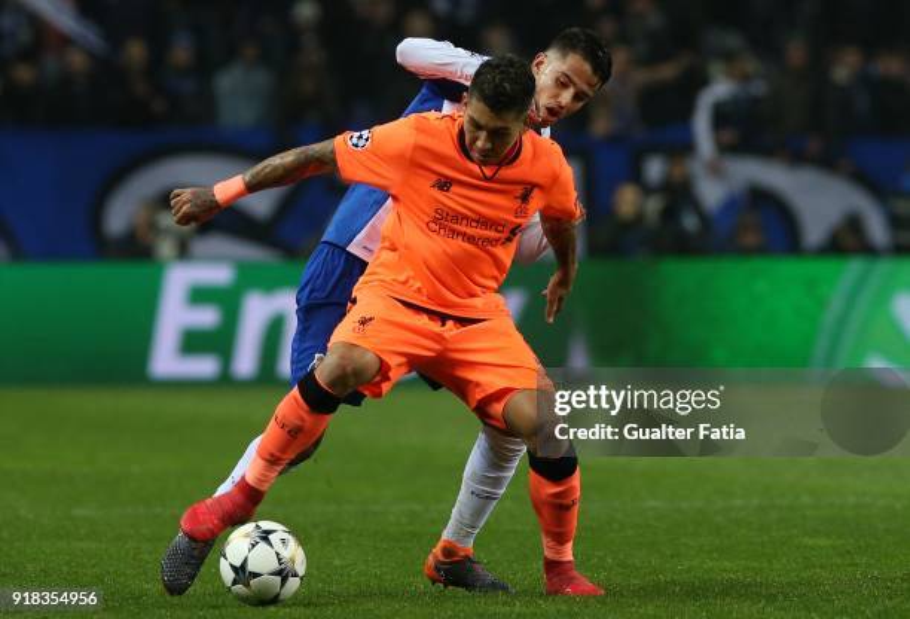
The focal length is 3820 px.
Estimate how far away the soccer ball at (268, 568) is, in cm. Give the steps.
Edge pixels: (218, 562), (307, 562)
True size ≈ 29.8 cm
Apparent size = 307 − 218 = 89 px
Depth = focal length × true size / apparent size = 3820 × 29.8 / 89 = 1279.1 cm
